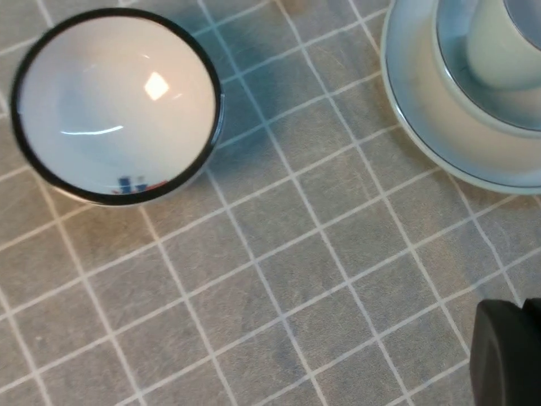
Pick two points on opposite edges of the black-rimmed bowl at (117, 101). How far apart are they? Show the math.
Physical span ≈ 11.1 cm
Opposite edges: (9, 107), (221, 107)
Span in the image = 221 − 9 = 212 px
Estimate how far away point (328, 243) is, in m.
0.332
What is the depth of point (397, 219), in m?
0.339
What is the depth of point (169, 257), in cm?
32.0
